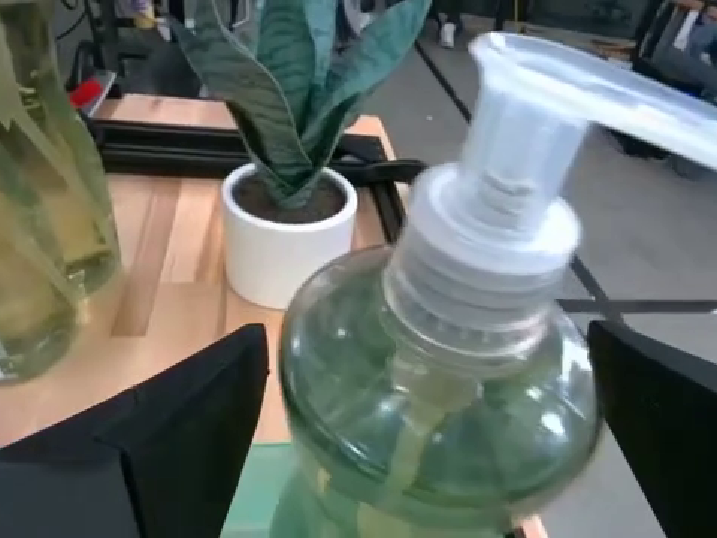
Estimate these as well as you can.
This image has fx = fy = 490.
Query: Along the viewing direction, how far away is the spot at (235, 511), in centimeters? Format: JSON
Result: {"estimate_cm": 25.1}
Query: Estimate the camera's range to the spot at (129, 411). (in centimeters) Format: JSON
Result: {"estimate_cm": 6.9}
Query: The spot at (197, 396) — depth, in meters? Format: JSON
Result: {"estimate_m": 0.076}
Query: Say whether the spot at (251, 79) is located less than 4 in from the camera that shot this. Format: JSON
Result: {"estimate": false}
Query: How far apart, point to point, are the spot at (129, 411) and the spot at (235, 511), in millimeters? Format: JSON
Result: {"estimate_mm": 212}
